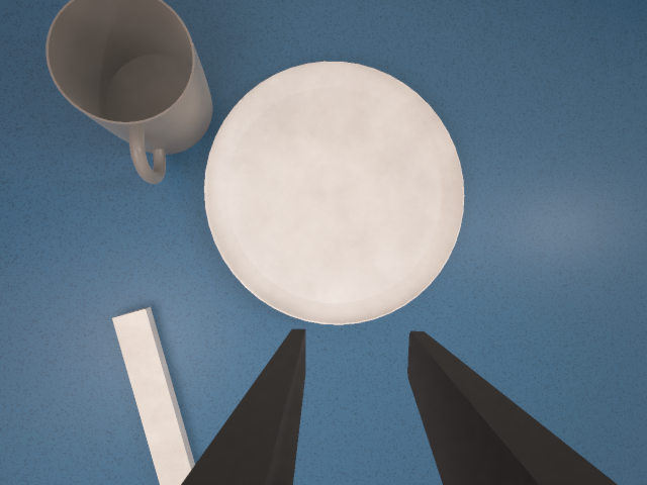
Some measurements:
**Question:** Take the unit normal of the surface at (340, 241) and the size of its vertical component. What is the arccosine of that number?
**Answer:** around 0°

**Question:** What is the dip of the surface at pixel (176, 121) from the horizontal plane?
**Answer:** around 90°

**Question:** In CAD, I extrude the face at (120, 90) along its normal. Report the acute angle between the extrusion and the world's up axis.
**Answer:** around 0°

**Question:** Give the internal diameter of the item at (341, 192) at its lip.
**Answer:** around 25 centimetres

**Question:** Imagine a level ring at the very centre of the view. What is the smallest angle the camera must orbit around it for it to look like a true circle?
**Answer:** around 8°

